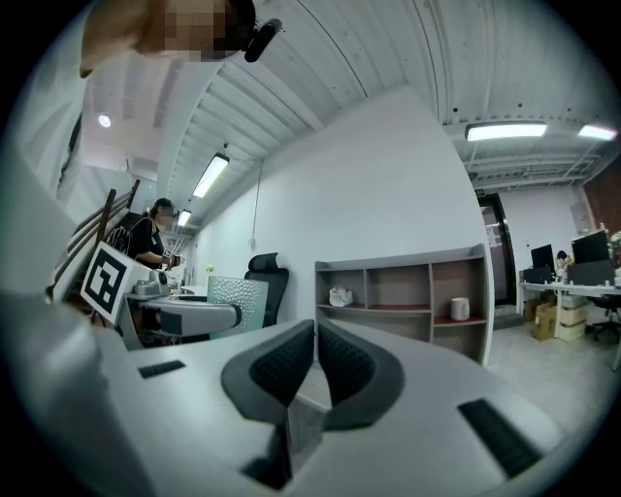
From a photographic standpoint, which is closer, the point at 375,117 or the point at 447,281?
the point at 447,281

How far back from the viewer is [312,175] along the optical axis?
1.230m

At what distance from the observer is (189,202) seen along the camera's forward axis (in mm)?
2765

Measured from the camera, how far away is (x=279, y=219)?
1397mm

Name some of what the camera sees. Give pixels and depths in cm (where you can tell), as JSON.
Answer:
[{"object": "cup", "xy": [250, 296], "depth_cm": 16.1}, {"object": "white mug", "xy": [461, 309]}]

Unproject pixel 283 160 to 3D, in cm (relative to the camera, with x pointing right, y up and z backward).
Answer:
(-34.3, 102.6, -155.4)

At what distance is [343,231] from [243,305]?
0.888m

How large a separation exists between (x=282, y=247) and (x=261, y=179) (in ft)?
3.653

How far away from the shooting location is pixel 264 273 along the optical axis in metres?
1.225

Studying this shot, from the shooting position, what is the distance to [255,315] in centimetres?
15.8

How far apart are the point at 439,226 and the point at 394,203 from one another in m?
0.286

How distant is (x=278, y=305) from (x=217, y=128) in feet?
6.939

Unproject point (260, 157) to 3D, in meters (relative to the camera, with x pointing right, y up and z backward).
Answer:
(-0.768, 1.323, -1.881)

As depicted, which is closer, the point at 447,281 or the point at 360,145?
the point at 447,281

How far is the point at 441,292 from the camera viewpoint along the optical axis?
22.73 inches

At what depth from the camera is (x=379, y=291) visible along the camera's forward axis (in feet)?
2.516

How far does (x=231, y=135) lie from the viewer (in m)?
1.444

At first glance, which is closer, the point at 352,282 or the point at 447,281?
the point at 447,281
